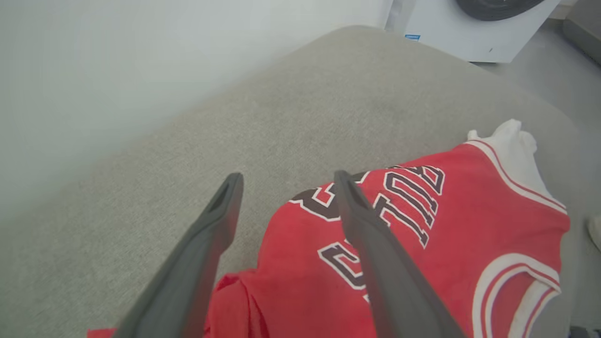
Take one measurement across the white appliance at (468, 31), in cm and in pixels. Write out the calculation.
Actual size: about 56.5 cm
Endpoints: (404, 31), (535, 31)
Size in pixels = 535 - 404 = 131 px
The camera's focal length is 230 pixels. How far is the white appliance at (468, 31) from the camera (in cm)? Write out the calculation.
Distance = focal length * actual size / size in pixels = 230 * 56.5 / 131 = 99.2 cm
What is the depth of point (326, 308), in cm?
15.7
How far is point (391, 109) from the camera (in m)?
0.338
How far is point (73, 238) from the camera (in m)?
0.219
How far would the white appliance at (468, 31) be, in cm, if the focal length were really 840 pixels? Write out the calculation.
Distance = focal length * actual size / size in pixels = 840 * 56.5 / 131 = 362.3 cm
